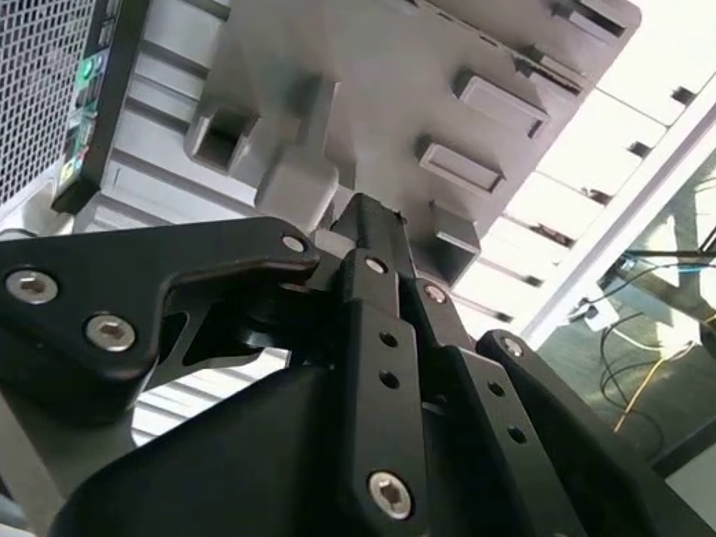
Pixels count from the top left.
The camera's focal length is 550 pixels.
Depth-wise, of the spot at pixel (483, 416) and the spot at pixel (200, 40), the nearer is the spot at pixel (483, 416).
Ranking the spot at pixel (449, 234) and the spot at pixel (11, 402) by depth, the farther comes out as the spot at pixel (449, 234).
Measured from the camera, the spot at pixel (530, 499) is seventy-five millimetres away.
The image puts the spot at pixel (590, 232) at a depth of four hundred two millimetres.
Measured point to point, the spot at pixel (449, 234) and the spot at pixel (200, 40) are one hundred ninety-seven millimetres apart.
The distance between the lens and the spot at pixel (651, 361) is one thousand five hundred fifty-six millimetres.
